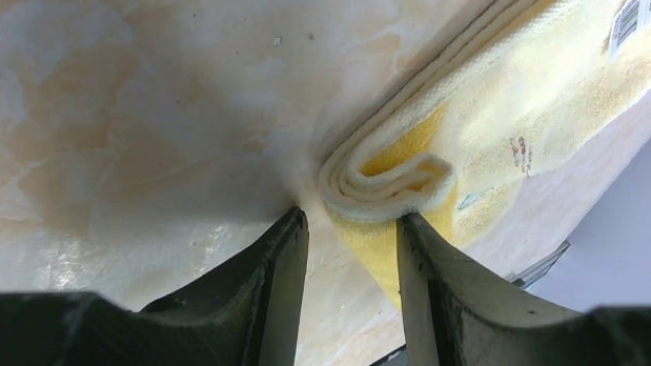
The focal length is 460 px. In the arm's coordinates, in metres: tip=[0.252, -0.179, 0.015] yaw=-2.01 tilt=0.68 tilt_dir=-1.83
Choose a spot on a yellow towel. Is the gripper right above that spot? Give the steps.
Yellow towel: pixel (534, 78)
Spot straight below the gripper: (348, 216)
Offset right in the picture ≈ 0.088 m
Offset up in the picture ≈ 0.019 m
Picture right, in the arm's axes = (cos(yaw), sin(yaw)) = (cos(-2.01), sin(-2.01)) = (-0.425, -0.905)
Picture up, in the arm's axes = (-sin(yaw), cos(yaw)) = (0.905, -0.425)
Move = offset right * picture right + offset up * picture up = 0.088 * (-0.425, -0.905) + 0.019 * (0.905, -0.425) = (-0.020, -0.088) m
Goal = tip + move = (0.252, -0.179) + (-0.020, -0.088) = (0.232, -0.267) m
Distance to move = sqrt((-0.020)^2 + (-0.088)^2) = 0.090 m
Lined up (within 0.02 m)? 0.090 >= 0.02, so no
